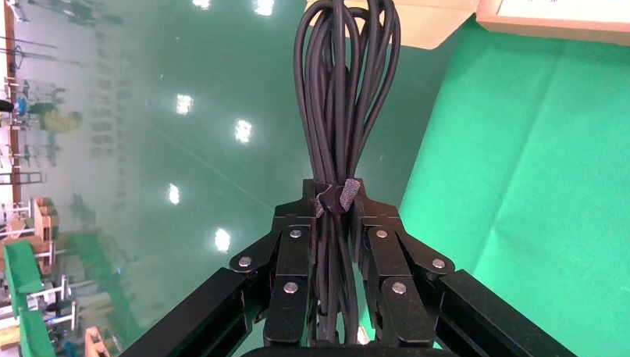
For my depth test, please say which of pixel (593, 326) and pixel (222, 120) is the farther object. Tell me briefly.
That would be pixel (222, 120).
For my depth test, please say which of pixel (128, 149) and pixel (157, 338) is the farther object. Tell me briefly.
That would be pixel (128, 149).
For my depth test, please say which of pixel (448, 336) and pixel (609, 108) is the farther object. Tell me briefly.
That would be pixel (609, 108).
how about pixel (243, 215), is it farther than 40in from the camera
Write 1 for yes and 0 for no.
0
